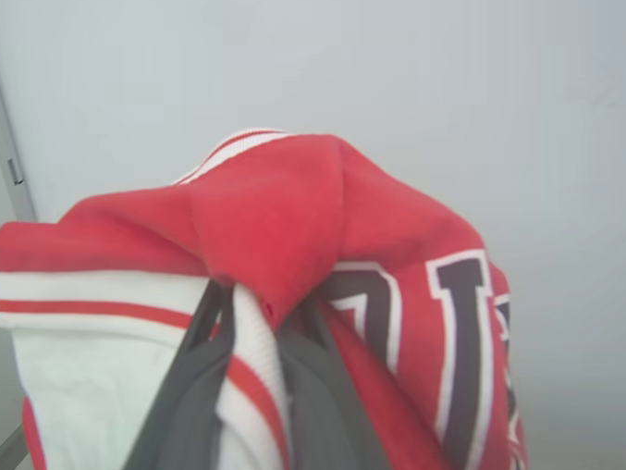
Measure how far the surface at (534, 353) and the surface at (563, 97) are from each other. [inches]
11.3

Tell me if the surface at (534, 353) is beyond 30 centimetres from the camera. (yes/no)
Yes.

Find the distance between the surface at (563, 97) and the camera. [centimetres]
42.1

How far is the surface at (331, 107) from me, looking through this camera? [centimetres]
47.6

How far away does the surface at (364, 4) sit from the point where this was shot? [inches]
16.9

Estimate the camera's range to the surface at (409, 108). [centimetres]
45.7

